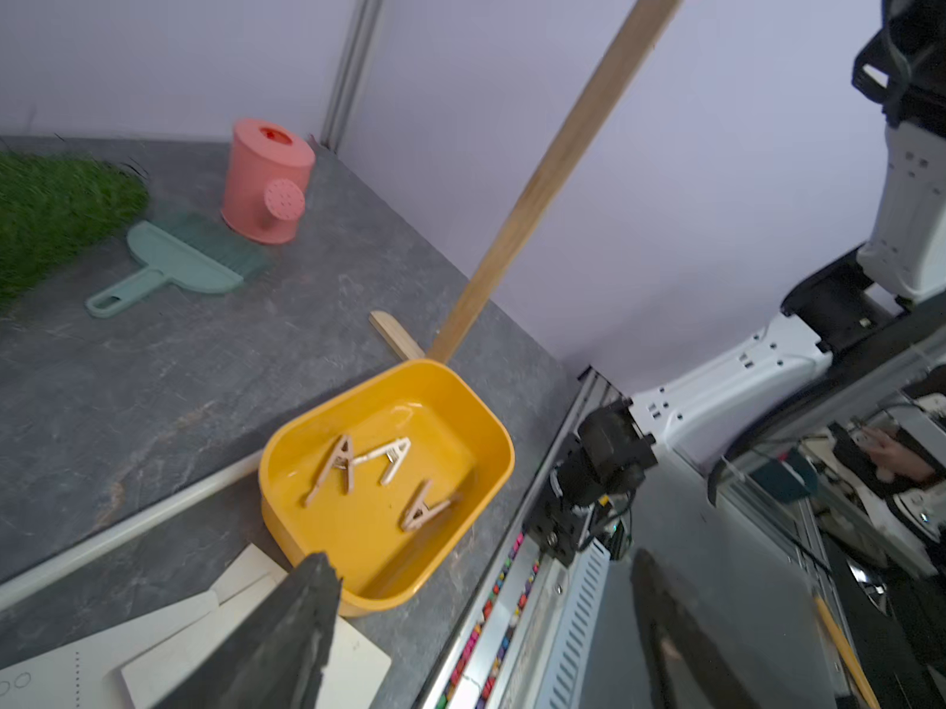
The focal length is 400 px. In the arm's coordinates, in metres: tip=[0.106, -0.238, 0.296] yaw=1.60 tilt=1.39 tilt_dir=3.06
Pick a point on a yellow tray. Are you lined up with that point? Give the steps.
Yellow tray: pixel (417, 402)
Going straight down, the gripper lands: below the image
Gap right in the image ≈ 0.067 m
Gap up in the image ≈ 0.301 m
Image right, in the arm's axes = (cos(yaw), sin(yaw)) = (cos(1.60), sin(1.60)) = (-0.029, 1.000)
Image up, in the arm's axes = (-sin(yaw), cos(yaw)) = (-1.000, -0.029)
Move = gap right × image right + gap up × image up = 0.067 × (-0.029, 1.000) + 0.301 × (-1.000, -0.029) = (-0.303, 0.058) m
New position = tip + move = (0.106, -0.238) + (-0.303, 0.058) = (-0.197, -0.180) m
Distance to move = √((-0.303)² + 0.058²) = 0.309 m
Lined up (within 0.02 m)? 0.309 ≥ 0.02, so no
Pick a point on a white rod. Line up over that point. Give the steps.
White rod: pixel (86, 552)
Going straight down, the gripper lands: below the image
Gap right in the image ≈ -0.141 m
Gap up in the image ≈ 0.081 m
Image right, in the arm's axes = (cos(yaw), sin(yaw)) = (cos(1.60), sin(1.60)) = (-0.029, 1.000)
Image up, in the arm's axes = (-sin(yaw), cos(yaw)) = (-1.000, -0.029)
Move = gap right × image right + gap up × image up = -0.141 × (-0.029, 1.000) + 0.081 × (-1.000, -0.029) = (-0.077, -0.143) m
New position = tip + move = (0.106, -0.238) + (-0.077, -0.143) = (0.029, -0.381) m
Distance to move = √((-0.077)² + (-0.143)²) = 0.162 m
Lined up to begin with (within 0.02 m)? 0.162 ≥ 0.02, so no
